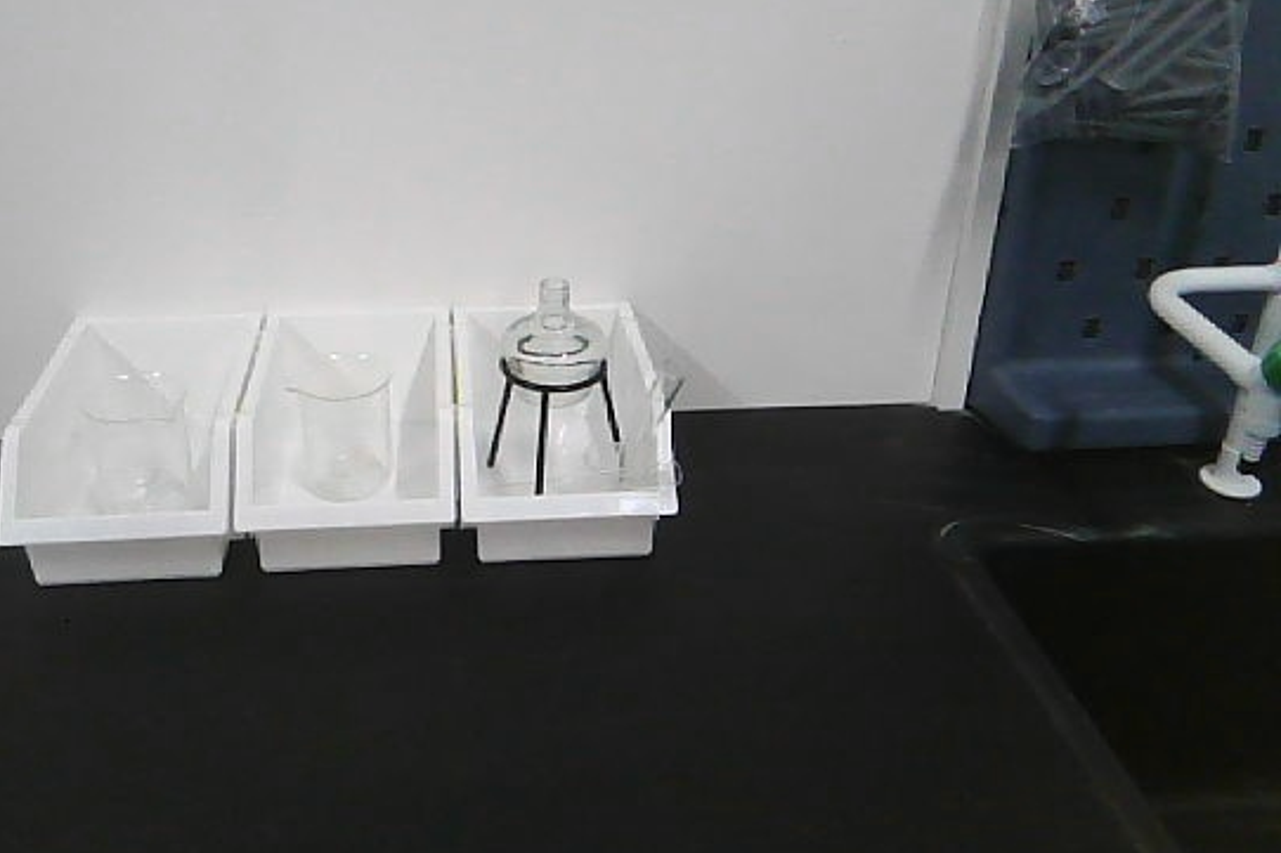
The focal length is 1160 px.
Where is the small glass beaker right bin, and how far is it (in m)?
(646, 428), 0.841 m
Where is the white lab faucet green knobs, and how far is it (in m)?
(1220, 350), 0.773 m
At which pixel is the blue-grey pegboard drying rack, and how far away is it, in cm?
(1074, 353), 104.9 cm
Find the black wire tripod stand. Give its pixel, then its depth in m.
(544, 391), 0.866 m
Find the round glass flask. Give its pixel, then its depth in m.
(549, 357), 0.873 m
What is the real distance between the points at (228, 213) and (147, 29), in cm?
15.5
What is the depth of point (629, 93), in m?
0.939
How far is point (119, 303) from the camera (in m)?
0.982
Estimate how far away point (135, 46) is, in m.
0.901
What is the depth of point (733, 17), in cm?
92.3
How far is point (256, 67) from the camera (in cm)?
90.9
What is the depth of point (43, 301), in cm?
97.9
